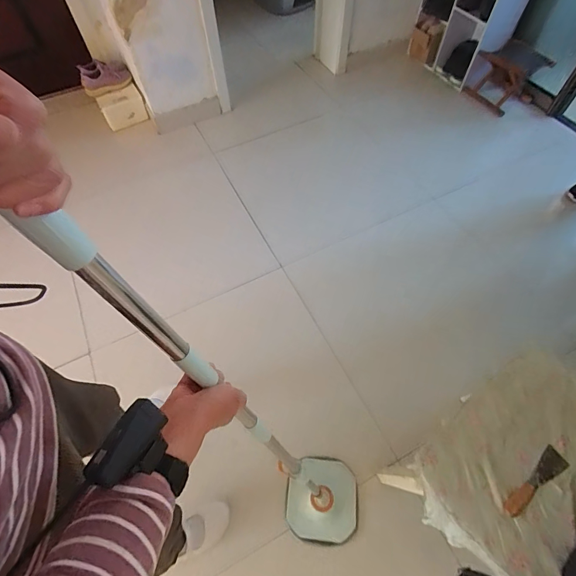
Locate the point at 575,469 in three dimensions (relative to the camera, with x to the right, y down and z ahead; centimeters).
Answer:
(56.3, 35.1, 73.5)

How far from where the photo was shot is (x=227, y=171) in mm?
1910

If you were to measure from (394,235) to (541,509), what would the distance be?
1.160m

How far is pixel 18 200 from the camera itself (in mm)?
194

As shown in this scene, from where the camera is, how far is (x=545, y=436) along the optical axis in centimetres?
75.7

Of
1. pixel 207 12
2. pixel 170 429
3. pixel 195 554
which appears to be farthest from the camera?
pixel 207 12

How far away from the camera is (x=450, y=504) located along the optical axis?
2.319 ft

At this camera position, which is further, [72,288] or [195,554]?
[72,288]

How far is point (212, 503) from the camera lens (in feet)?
3.500

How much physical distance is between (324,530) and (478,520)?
50.6 cm

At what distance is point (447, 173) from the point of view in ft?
5.650

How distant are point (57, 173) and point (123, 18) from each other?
176.1cm

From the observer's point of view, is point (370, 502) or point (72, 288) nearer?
point (370, 502)

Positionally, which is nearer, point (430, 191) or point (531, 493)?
point (531, 493)

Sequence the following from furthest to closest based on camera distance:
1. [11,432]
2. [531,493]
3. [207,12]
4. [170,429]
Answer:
[207,12]
[531,493]
[170,429]
[11,432]

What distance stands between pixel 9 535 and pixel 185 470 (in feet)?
0.446

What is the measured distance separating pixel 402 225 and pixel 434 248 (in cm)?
17.4

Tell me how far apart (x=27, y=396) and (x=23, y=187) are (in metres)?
0.221

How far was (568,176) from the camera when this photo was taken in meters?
1.610

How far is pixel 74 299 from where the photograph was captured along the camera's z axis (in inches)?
54.88

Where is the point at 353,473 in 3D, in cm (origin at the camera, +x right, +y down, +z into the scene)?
(19.6, 55.6, 112.2)

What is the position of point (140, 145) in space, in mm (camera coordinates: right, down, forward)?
(-830, -810, 1931)

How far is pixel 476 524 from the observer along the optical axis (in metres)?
0.691
